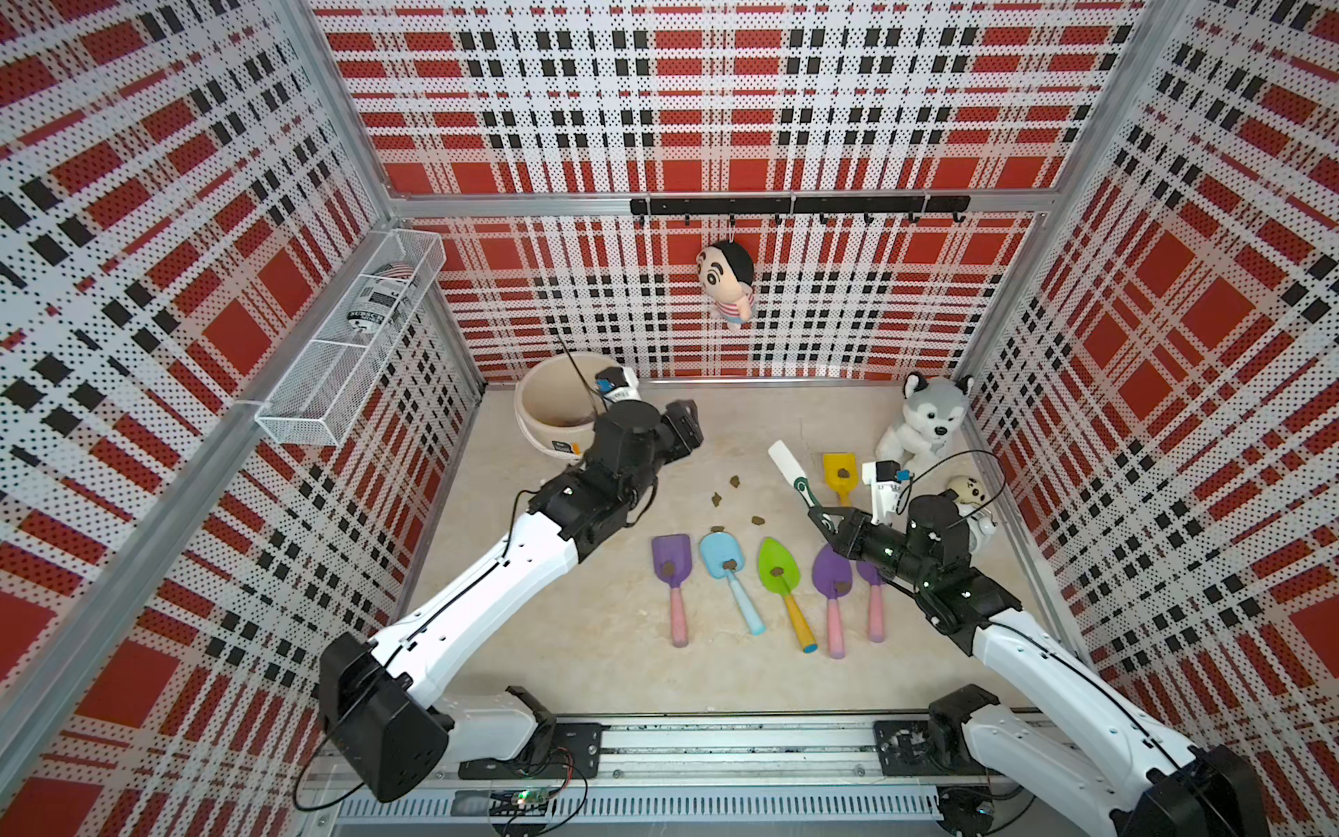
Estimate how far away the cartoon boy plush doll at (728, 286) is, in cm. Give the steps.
Edge pixels: (722, 242), (733, 329)
Real size ~ 17.0 cm
Apparent size = sqrt((733 - 722)**2 + (329 - 242)**2) = 88 px
Focal length ~ 510 px
Depth = focal length * real size / apparent size = 510 * 17.0 / 88 = 98.5 cm
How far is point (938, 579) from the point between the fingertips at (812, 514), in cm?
21.5
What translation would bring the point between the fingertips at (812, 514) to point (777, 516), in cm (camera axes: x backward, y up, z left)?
-21.5, -3.9, 2.1
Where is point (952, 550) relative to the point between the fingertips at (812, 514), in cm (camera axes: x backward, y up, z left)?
19.2, -1.2, -12.1
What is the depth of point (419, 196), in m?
0.914
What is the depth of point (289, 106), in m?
0.716
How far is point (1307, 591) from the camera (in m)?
0.561
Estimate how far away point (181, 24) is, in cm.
56.7
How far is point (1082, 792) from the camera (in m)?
0.494
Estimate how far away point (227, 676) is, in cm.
61.2
